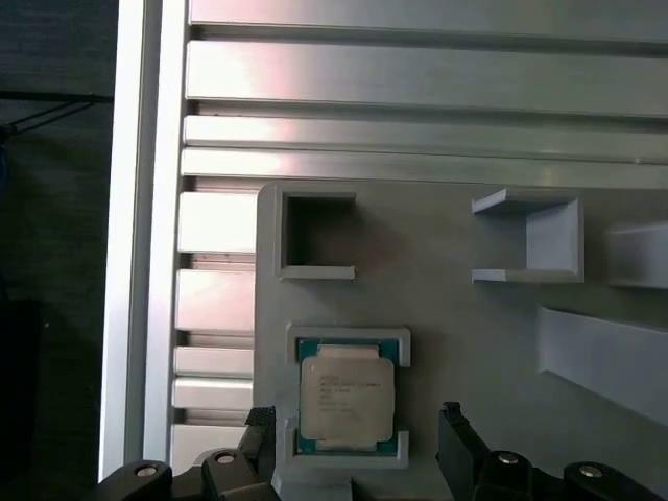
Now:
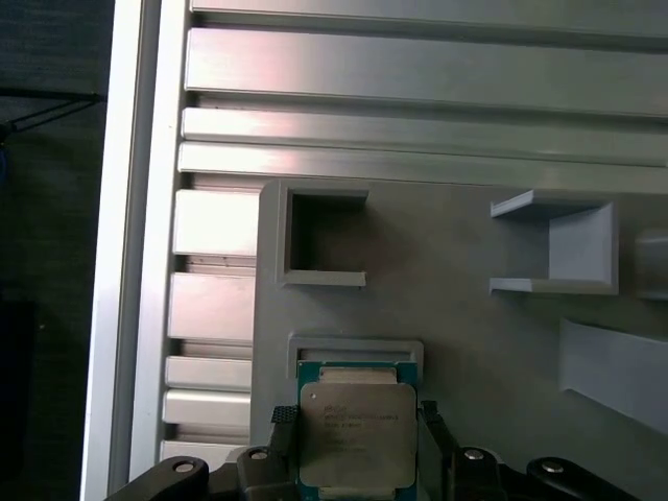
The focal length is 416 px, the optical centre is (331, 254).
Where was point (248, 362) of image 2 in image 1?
[250, 351]
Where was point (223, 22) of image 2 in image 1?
[221, 34]
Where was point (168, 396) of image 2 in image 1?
[177, 383]
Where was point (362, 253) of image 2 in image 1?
[354, 248]
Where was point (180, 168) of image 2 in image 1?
[182, 172]
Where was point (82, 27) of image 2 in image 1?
[79, 28]
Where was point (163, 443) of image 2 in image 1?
[173, 426]
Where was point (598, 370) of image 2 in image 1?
[570, 351]
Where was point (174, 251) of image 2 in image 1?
[179, 249]
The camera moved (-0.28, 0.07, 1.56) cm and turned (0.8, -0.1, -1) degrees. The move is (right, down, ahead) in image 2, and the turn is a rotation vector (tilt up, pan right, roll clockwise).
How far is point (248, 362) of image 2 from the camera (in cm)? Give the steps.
In image 1: (250, 351)
Lens distortion: small
Without the rotation = (250, 351) rotated by (-0.8, 0.1, 1) degrees = (249, 356)
Disparity in y = 356 − 362 = -6 px, too small to triangulate
Depth by eye ≈ 19.6 cm
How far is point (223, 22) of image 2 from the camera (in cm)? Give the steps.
In image 1: (221, 34)
Lens distortion: small
Without the rotation = (221, 34) rotated by (-0.8, 0.1, 1) degrees = (226, 40)
Disparity in y = 40 − 22 = 18 px
Pixels from centre = 40 − 254 = -214 px
Depth = (focal length × move down − pixels from centre × move ahead) / disparity = (416 × 0.07 − (-214) × 1.56) / 18 = (29.12 − (-333.84)) / 18 = 362.96 / 18 = 20.2 cm
